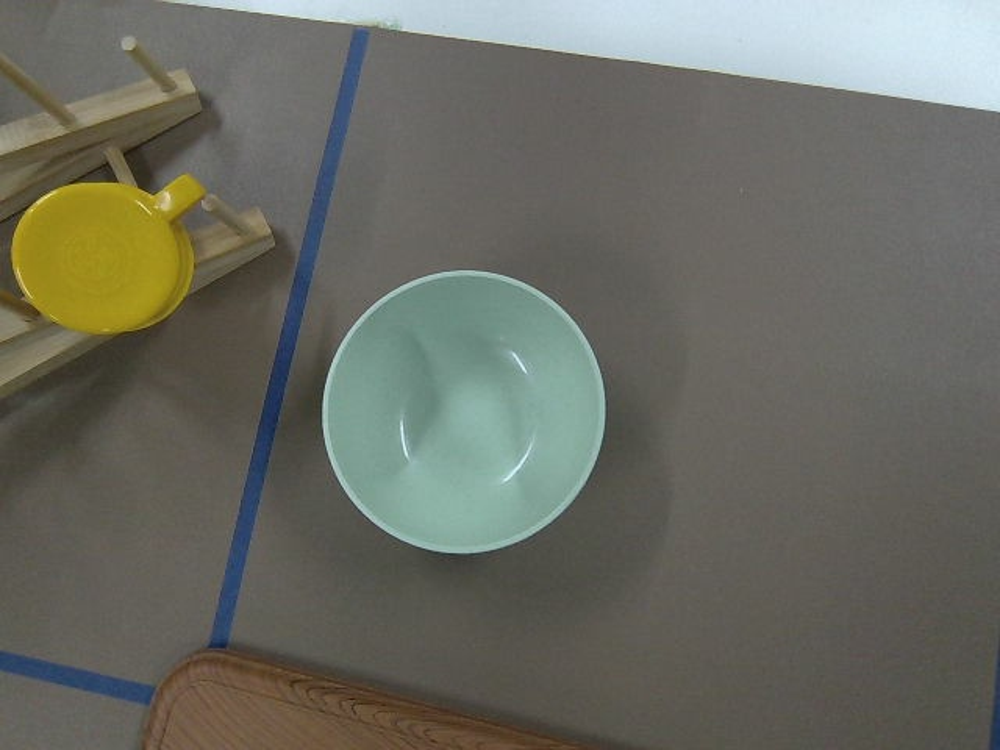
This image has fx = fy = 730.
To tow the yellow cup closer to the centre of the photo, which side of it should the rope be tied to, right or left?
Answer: right
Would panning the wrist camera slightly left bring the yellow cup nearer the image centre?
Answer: yes
